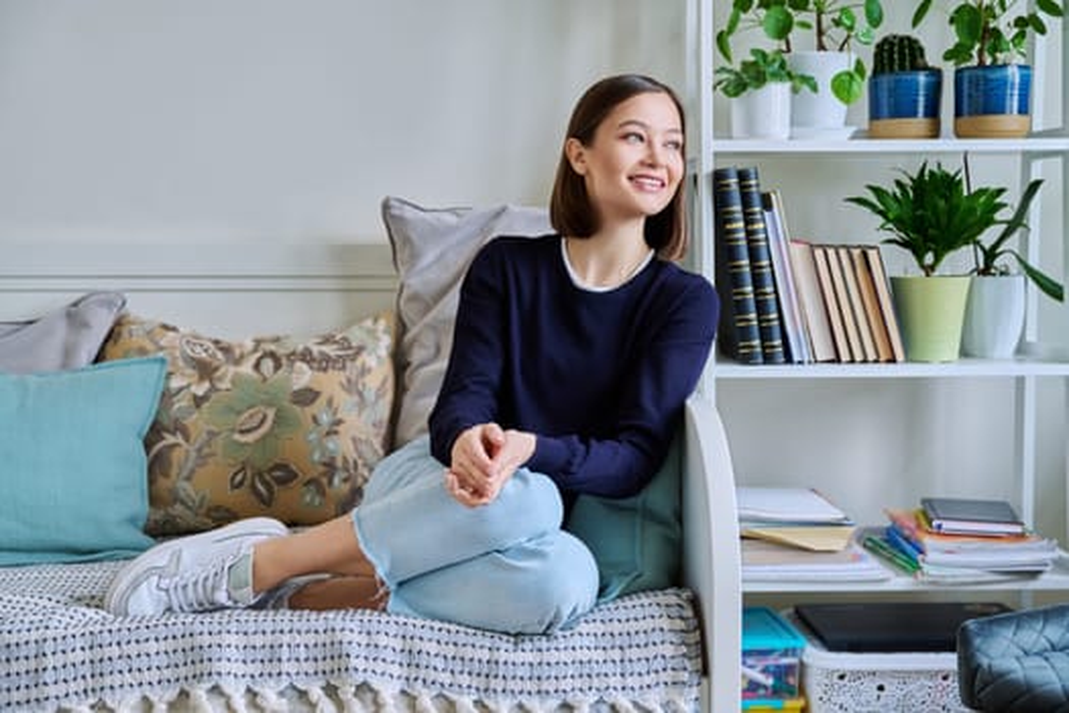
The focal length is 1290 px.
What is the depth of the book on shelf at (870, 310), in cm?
192.0
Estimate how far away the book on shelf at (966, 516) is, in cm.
185.3
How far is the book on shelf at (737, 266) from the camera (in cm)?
187.4
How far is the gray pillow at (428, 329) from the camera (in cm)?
202.3
